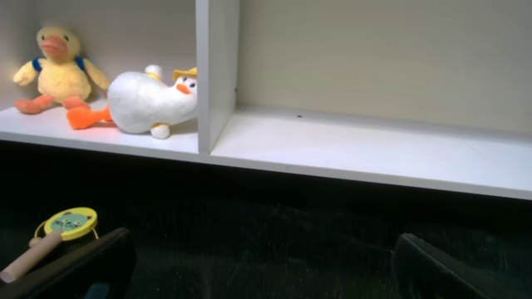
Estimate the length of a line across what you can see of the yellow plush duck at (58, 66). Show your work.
Actual span: about 11.2 cm
Edges: (53, 27), (63, 105)
Apparent span = sqrt((63 - 53)^2 + (105 - 27)^2) = 79 px
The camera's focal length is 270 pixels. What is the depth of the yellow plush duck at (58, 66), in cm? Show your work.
Depth = focal length * actual span / apparent span = 270 * 11.2 / 79 = 38.3 cm
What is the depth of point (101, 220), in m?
0.317
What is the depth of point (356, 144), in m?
0.379
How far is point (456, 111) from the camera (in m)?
0.477
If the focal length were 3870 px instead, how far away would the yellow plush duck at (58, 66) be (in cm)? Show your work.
Depth = focal length * actual span / apparent span = 3870 * 11.2 / 79 = 548.7 cm
